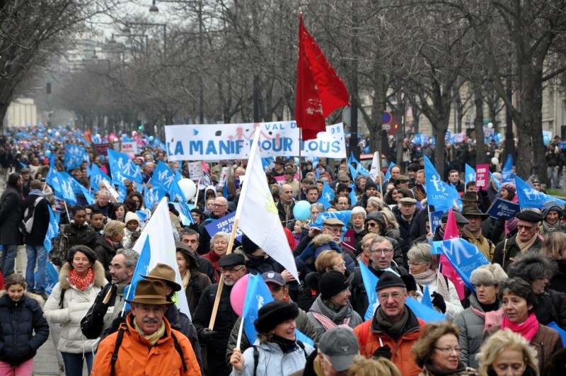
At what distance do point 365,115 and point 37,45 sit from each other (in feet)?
42.4

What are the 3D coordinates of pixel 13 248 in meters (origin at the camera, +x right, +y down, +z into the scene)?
(-3.70, 0.83, 27.65)

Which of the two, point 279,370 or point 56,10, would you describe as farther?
point 56,10

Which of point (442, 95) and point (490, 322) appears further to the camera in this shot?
point (442, 95)

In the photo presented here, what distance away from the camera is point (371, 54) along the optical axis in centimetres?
5363

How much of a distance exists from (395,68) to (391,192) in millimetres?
21990

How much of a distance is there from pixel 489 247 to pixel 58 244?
468 cm

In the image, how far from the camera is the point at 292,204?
86.4 ft

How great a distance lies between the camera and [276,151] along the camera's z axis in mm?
34240

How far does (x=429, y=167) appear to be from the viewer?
78.9 ft

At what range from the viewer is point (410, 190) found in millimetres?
26032

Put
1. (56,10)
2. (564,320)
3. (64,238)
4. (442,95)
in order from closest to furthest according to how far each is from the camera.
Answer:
(564,320) < (64,238) < (56,10) < (442,95)

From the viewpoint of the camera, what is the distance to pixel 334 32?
168ft

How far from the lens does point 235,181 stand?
37961 mm

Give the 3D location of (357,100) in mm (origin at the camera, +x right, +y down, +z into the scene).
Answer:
(2063, -2425, 55546)

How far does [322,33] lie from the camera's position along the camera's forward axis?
5876cm

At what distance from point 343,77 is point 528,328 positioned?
171 feet

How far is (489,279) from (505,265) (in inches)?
184

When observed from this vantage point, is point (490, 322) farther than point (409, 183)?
No

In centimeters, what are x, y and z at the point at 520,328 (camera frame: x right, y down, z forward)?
(135, 80, 1141)

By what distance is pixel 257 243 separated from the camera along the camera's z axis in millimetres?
14172

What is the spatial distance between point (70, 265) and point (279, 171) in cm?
2301

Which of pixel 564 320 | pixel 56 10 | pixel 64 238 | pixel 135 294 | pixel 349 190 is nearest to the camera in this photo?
pixel 135 294
